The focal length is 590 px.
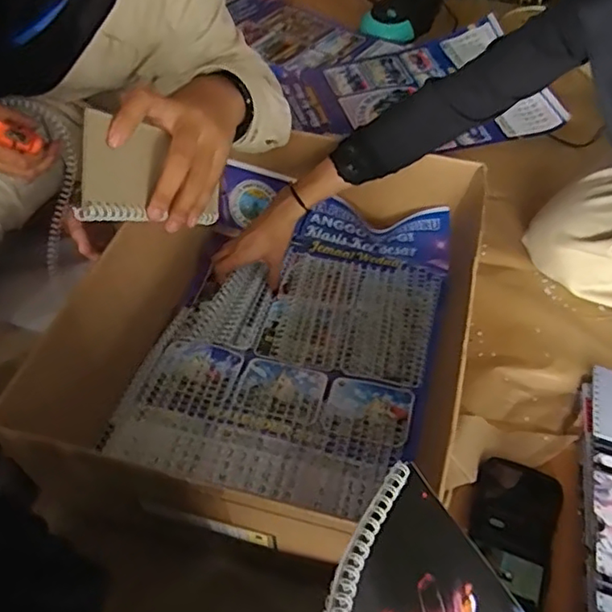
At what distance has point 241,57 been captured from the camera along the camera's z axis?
0.69m

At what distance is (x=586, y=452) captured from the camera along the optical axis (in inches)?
23.70

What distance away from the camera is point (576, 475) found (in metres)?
0.61

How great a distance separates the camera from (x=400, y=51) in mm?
1166

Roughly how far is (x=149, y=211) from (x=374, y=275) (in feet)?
1.21

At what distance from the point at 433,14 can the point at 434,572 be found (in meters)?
1.28

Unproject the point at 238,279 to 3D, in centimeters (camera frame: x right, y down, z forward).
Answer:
(-8.3, -3.3, 73.4)

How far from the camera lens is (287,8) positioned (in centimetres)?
127.0

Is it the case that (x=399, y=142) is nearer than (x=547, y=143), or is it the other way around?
(x=399, y=142)

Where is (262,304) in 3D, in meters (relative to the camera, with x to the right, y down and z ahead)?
(-0.054, -0.001, 0.730)

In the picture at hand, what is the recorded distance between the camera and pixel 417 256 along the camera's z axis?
77.4cm

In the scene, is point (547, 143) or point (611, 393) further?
point (547, 143)

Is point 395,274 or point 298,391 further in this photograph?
point 395,274

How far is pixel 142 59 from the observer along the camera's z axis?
75.9 cm

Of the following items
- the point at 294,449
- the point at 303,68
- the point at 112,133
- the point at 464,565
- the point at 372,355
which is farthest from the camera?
the point at 303,68

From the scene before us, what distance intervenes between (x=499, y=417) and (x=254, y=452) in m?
0.28

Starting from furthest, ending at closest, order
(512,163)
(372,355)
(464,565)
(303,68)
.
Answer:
(303,68), (512,163), (372,355), (464,565)

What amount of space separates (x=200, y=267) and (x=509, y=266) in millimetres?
436

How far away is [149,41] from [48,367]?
1.459ft

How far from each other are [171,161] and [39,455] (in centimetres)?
25.0

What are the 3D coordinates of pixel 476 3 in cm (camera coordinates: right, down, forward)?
(40.9, -72.6, 139.1)

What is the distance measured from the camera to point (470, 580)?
342mm

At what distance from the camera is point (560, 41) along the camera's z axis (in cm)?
57.9
